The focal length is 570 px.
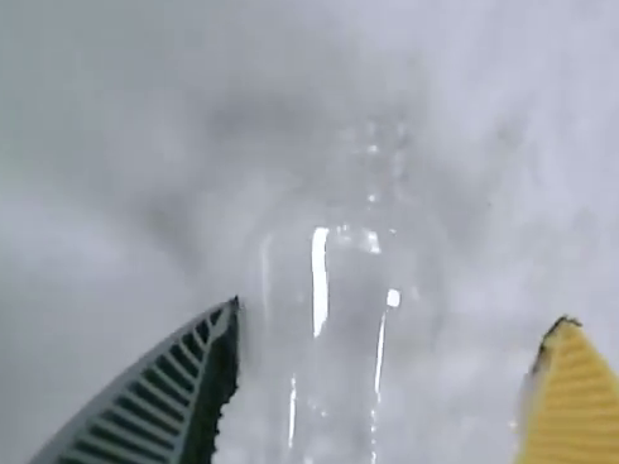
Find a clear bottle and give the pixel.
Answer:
(342, 309)

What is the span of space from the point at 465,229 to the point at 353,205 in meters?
0.03

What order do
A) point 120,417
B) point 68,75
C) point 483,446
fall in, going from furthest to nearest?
1. point 483,446
2. point 68,75
3. point 120,417

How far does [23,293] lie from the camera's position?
5.43 inches

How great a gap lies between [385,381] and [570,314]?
0.05 meters

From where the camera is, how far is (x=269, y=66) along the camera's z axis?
0.396 ft

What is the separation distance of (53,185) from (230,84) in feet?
0.15

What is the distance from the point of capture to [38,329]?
14.2cm

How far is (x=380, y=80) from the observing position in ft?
0.40

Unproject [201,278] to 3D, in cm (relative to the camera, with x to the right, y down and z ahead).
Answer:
(-2.7, 1.2, 13.9)

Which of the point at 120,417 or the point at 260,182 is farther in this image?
the point at 260,182

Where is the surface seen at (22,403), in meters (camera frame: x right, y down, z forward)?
(-0.077, 0.046, 0.150)

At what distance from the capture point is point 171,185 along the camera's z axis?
0.425 ft

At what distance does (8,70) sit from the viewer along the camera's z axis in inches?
4.61

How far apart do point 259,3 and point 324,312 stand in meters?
0.07

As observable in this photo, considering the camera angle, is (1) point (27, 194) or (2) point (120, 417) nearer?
(2) point (120, 417)

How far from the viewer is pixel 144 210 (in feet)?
0.43

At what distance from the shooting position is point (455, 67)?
0.12 m
